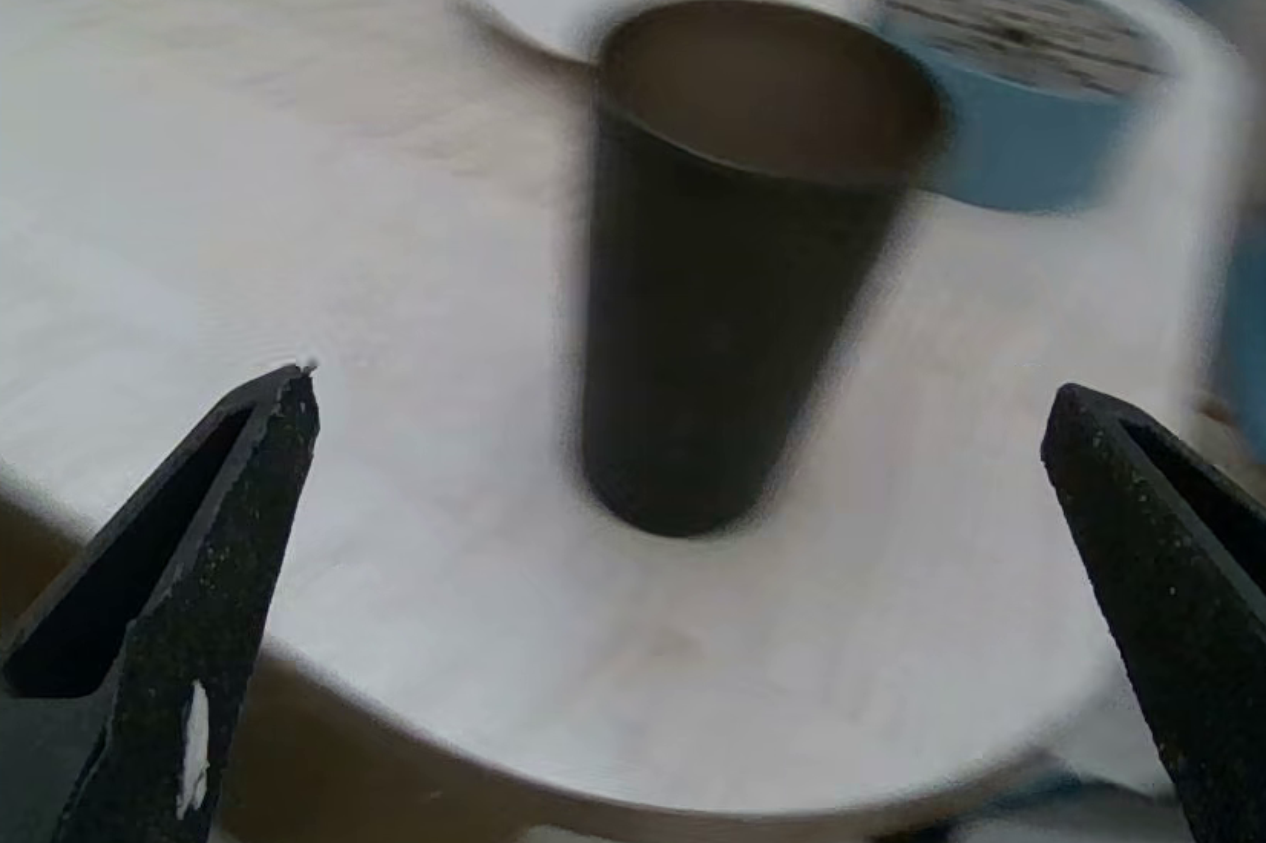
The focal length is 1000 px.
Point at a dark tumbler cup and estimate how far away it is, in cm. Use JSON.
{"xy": [770, 115], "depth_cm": 24.0}
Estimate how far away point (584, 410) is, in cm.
26.7
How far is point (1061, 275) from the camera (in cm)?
39.7
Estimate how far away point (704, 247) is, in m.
0.207
